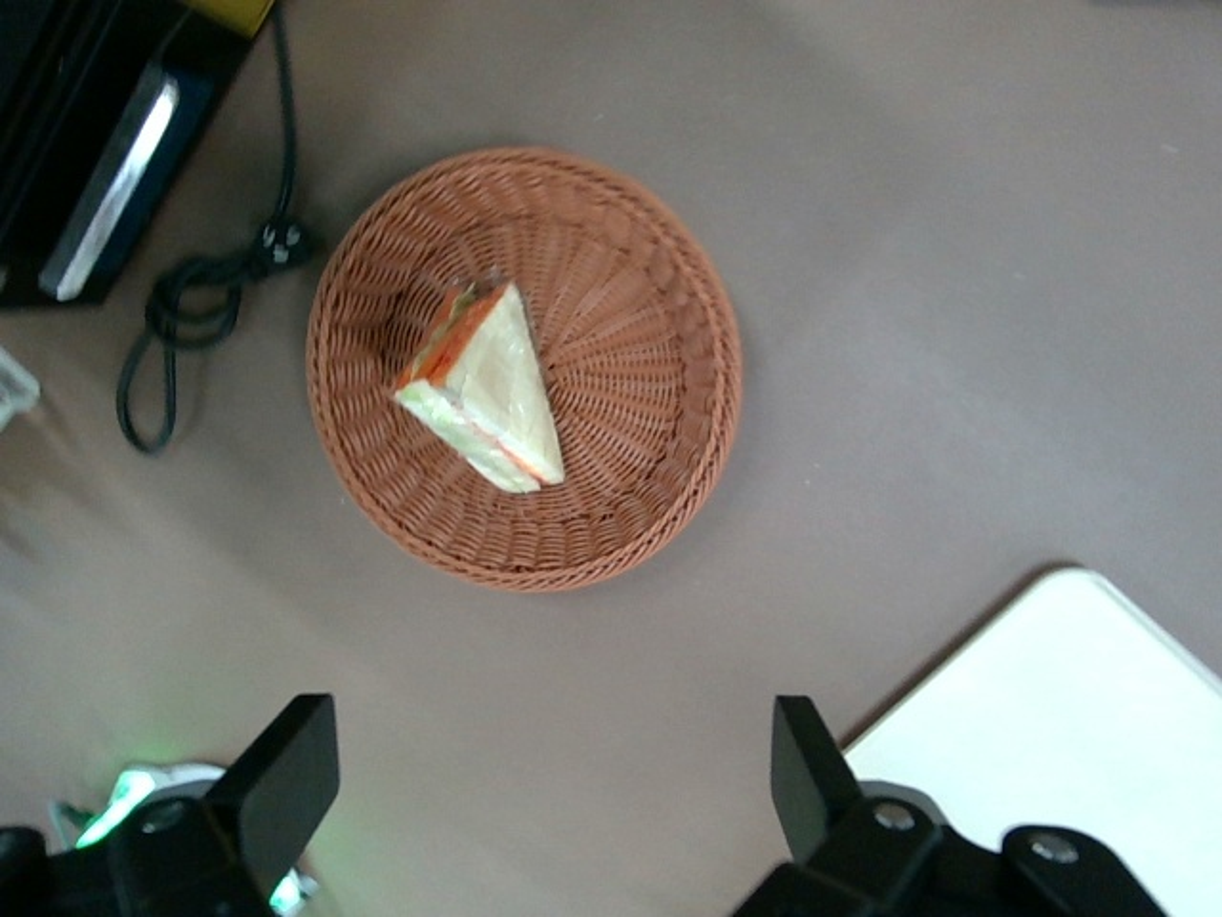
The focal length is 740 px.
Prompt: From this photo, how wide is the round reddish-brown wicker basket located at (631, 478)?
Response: 0.289 m

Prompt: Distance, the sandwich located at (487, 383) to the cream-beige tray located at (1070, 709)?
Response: 0.501 m

